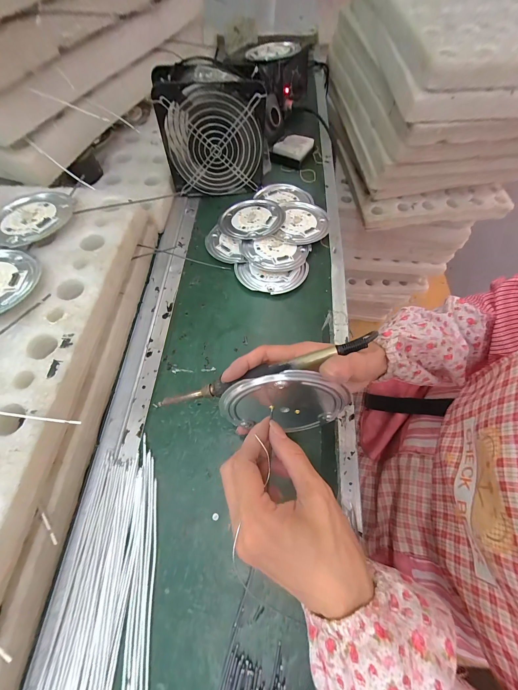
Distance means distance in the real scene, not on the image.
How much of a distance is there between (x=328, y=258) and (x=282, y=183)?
0.626 feet

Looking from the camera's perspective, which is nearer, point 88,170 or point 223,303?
point 223,303

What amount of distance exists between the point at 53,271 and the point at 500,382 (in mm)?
460

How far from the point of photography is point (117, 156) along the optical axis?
1.541ft

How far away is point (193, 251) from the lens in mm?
408

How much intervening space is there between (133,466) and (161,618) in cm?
12.9

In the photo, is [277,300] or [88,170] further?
[88,170]

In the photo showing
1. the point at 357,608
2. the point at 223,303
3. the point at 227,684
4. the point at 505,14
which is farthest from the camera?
the point at 505,14

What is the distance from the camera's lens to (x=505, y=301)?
274 mm

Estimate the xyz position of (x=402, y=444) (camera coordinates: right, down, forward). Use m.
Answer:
(0.196, 0.136, 0.354)

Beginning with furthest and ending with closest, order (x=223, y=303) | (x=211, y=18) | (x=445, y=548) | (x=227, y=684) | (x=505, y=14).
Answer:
(x=211, y=18) > (x=505, y=14) > (x=223, y=303) > (x=445, y=548) > (x=227, y=684)

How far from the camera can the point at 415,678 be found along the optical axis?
0.433 ft

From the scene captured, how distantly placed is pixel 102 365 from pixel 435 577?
45.3cm

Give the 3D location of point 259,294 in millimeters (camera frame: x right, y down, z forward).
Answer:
(1, -72, 366)

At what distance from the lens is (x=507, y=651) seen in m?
0.189

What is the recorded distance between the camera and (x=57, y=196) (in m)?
0.336

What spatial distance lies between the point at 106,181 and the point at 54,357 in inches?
13.75

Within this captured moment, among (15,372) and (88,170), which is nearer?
(15,372)

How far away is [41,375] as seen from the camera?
9.48 inches

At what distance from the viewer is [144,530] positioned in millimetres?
252

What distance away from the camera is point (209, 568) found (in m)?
0.237

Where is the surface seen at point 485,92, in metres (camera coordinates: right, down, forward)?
(0.365, -0.408, 0.419)

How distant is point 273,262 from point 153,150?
33.0 cm
